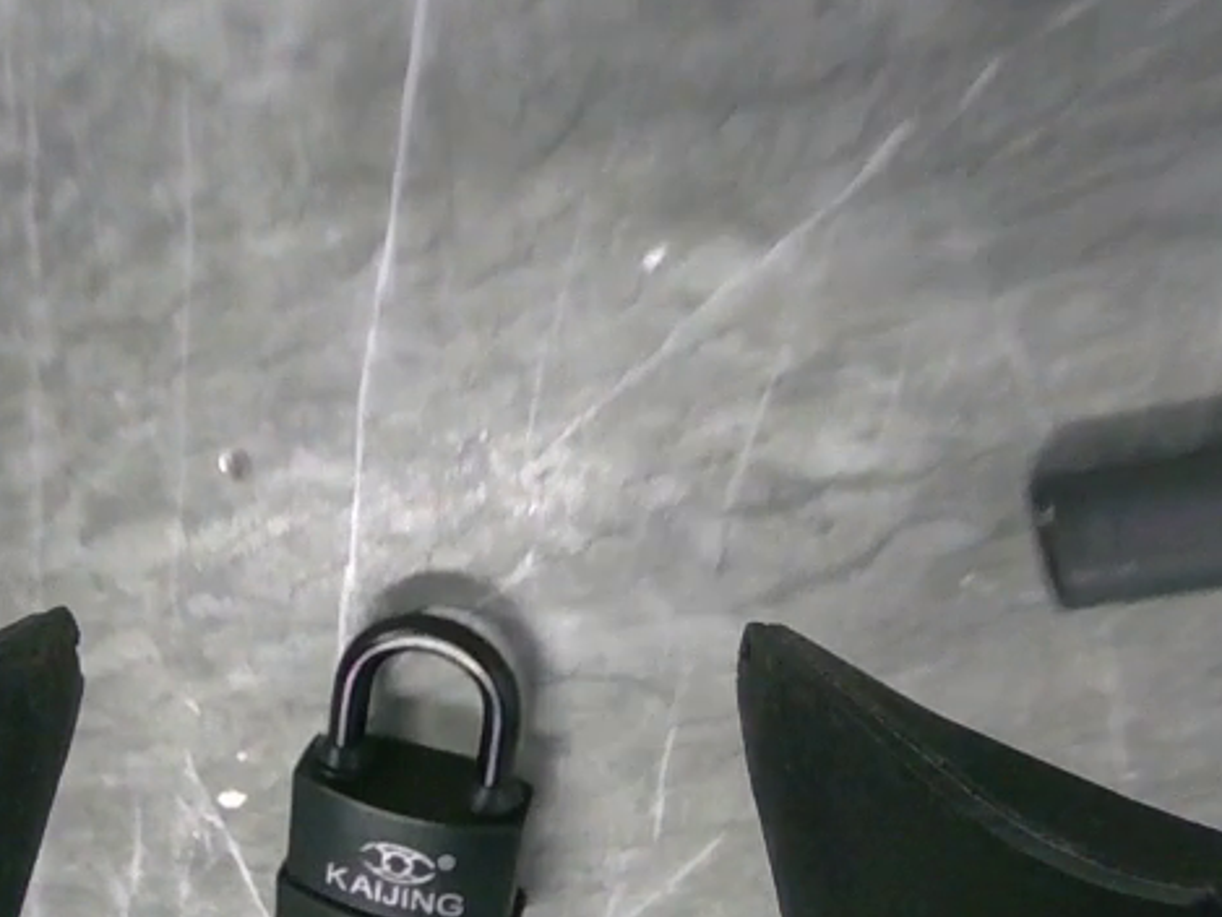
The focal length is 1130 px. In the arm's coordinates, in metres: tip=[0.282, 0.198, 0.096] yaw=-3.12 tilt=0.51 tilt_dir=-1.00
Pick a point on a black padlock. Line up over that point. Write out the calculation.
Black padlock: at (405, 829)
Going straight down, the gripper lands at: (538, 419)
Gap right in the image ≈ -0.021 m
Gap up in the image ≈ -0.087 m
Image right, in the arm's axes = (cos(yaw), sin(yaw)) = (cos(-3.12), sin(-3.12)) = (-1.000, -0.022)
Image up, in the arm's axes = (-sin(yaw), cos(yaw)) = (0.022, -1.000)
Move = gap right × image right + gap up × image up = -0.021 × (-1.000, -0.022) + (-0.087) × (0.022, -1.000) = (0.019, 0.087) m
Goal = tip + move = (0.282, 0.198) + (0.019, 0.087) = (0.301, 0.285) m
Length of the move = √(0.019² + 0.087²) = 0.089 m
Lined up to begin with (within 0.02 m)? 0.089 ≥ 0.02, so no
